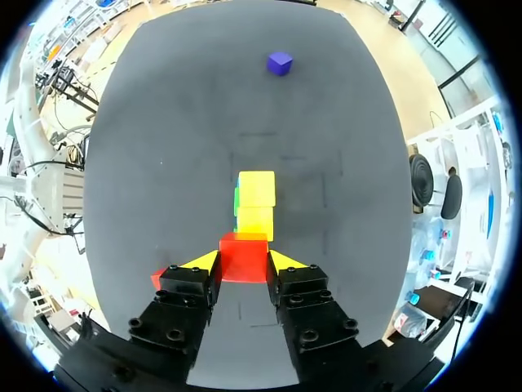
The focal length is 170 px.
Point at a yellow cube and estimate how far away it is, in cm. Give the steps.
Location: (256, 184)
Opposite edges: (256, 171), (256, 207)
Size in the image = 207 - 171 = 36 px
Real size ≈ 2.9 cm
Distance from the camera = focal length × real size / size in the image = 170 × 2.9 / 36 = 13.7 cm
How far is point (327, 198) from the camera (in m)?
0.229
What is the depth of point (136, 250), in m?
0.230
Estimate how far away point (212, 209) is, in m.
0.232
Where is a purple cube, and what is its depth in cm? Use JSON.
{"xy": [280, 61], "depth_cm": 21.8}
